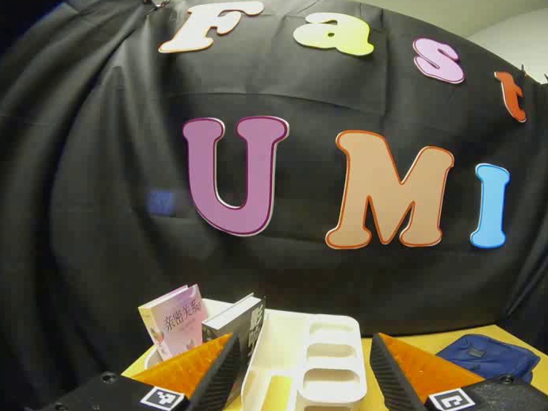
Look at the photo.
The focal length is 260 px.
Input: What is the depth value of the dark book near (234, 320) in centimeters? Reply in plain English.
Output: Looking through the camera, the dark book near (234, 320) is about 33.2 cm away.
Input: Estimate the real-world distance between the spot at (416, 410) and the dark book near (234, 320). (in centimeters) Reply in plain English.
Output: Going straight from the spot at (416, 410) to the dark book near (234, 320) covers 32.4 cm.
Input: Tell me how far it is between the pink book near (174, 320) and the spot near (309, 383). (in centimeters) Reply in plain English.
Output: Measured point to point, the pink book near (174, 320) and the spot near (309, 383) are 25.4 cm apart.
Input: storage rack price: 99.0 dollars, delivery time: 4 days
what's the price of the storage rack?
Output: 99.0 dollars
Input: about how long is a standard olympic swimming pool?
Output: 50 meters
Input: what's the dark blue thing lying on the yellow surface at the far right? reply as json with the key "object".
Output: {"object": "fabric pouch or folded cloth"}
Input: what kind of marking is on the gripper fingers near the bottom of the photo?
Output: they have square black and white markers that look like little printed codes.
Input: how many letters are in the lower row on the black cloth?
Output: three letters
